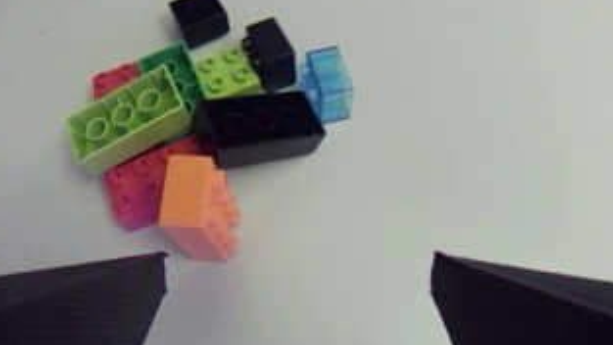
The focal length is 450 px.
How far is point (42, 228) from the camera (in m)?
0.233
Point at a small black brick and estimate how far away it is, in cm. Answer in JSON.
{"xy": [200, 12], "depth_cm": 27.5}
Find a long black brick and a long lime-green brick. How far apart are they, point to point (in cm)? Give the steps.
Long black brick: at (265, 130), depth: about 22.2 cm
Long lime-green brick: at (130, 120), depth: about 21.9 cm
Offset in the image plane: about 7.1 cm
Depth offset = 22.2 - 21.9 = 0.3 cm
Total distance = sqrt(offset in the image plane^2 + depth offset^2) = sqrt(7.1^2 + 0.3^2) = 7.1 cm
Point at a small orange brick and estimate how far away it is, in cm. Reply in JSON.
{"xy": [200, 204], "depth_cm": 17.6}
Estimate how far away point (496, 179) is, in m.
0.246
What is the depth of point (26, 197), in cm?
24.2
